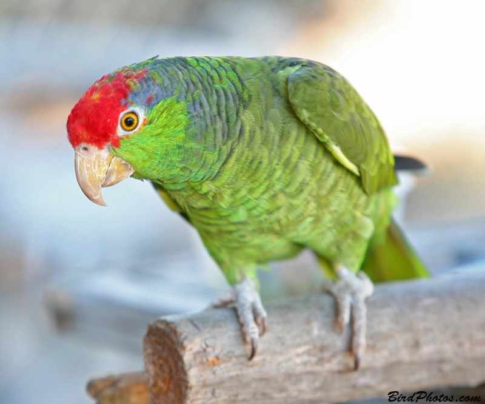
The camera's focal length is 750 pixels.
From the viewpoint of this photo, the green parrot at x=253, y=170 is 38.6 cm away.
